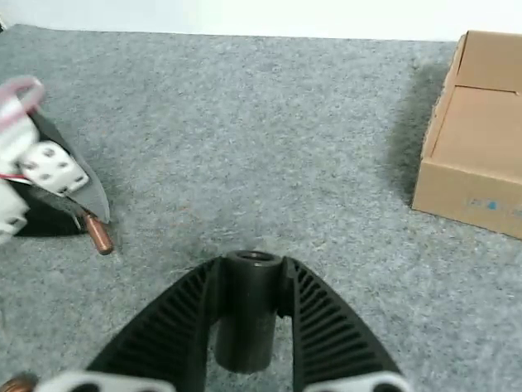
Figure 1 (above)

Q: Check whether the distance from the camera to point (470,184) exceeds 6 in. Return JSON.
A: {"answer": true}
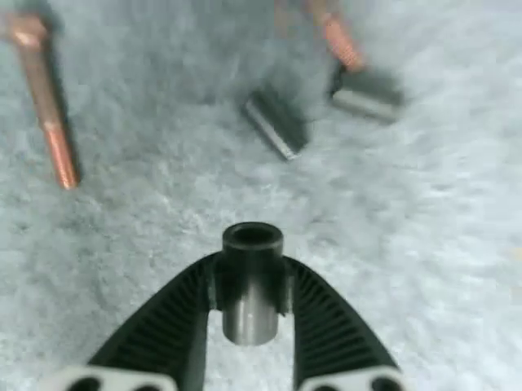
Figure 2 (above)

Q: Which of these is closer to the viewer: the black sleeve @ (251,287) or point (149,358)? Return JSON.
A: {"answer": "point (149,358)"}
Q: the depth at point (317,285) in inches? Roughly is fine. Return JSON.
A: {"answer_in": 4}
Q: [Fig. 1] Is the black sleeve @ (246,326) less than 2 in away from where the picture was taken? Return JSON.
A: {"answer": false}
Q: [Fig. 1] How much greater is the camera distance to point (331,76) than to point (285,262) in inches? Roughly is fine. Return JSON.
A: {"answer_in": 10}
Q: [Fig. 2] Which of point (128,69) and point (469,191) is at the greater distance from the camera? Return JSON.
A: {"answer": "point (469,191)"}
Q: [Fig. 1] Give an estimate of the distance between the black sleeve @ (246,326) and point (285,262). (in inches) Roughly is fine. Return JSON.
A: {"answer_in": 1}
